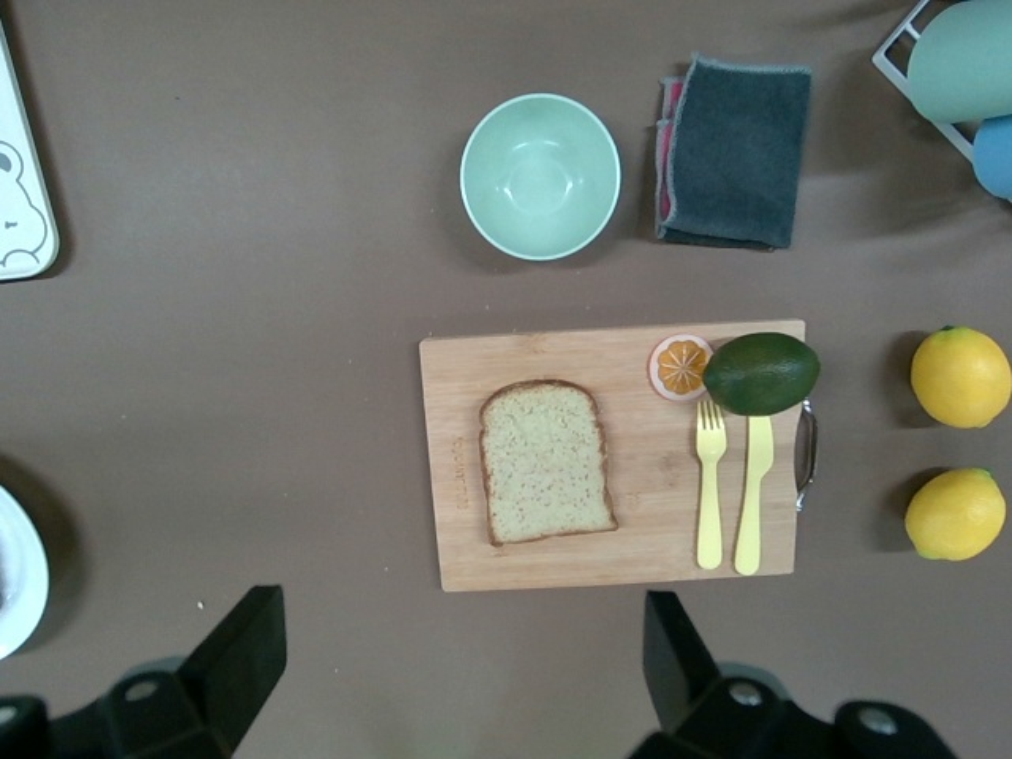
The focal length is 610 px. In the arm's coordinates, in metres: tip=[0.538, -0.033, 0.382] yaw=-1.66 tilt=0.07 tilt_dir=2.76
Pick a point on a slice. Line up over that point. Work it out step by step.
Slice: pixel (547, 460)
Spot straight below the gripper: (501, 373)
Error right in the image ~ 0.040 m
Error up in the image ~ -0.079 m
Image right, in the arm's axes = (cos(yaw), sin(yaw)) = (cos(-1.66), sin(-1.66)) = (-0.089, -0.996)
Image up, in the arm's axes = (-sin(yaw), cos(yaw)) = (0.996, -0.089)
Move = error right * image right + error up * image up = 0.040 * (-0.089, -0.996) + (-0.079) * (0.996, -0.089) = (-0.082, -0.033) m
New position = tip + move = (0.538, -0.033) + (-0.082, -0.033) = (0.456, -0.066) m
Length of the move = sqrt((-0.082)**2 + (-0.033)**2) = 0.088 m
Lined up already (within 0.02 m)? 0.088 >= 0.02, so no
